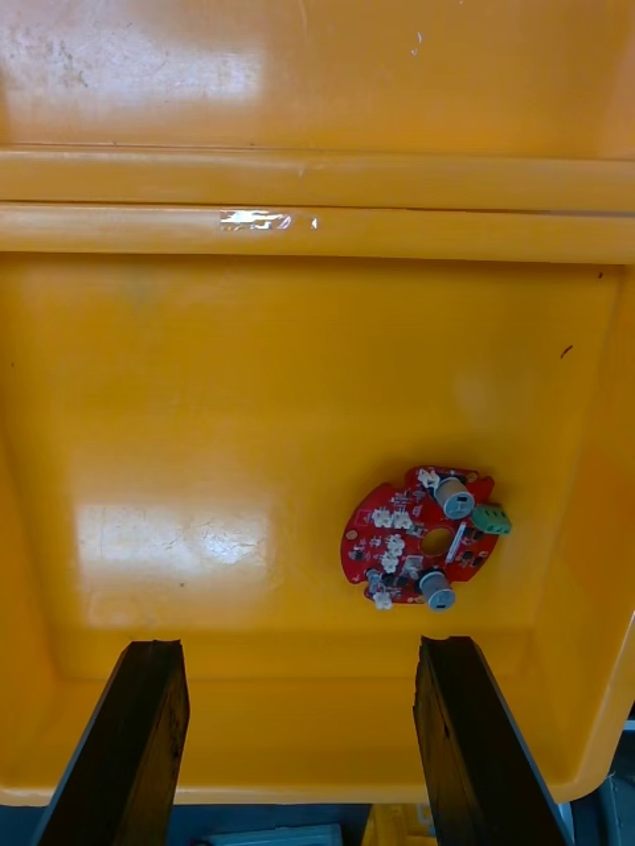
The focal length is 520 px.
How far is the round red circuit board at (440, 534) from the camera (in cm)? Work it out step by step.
True span ≈ 8.2 cm
Edges: (344, 534), (495, 534)
Span in the image = 495 − 344 = 151 px
Distance = focal length × true span / span in the image = 520 × 8.2 / 151 = 28.2 cm
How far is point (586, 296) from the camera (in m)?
0.24
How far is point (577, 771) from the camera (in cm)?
27.7
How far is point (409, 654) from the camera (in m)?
0.32
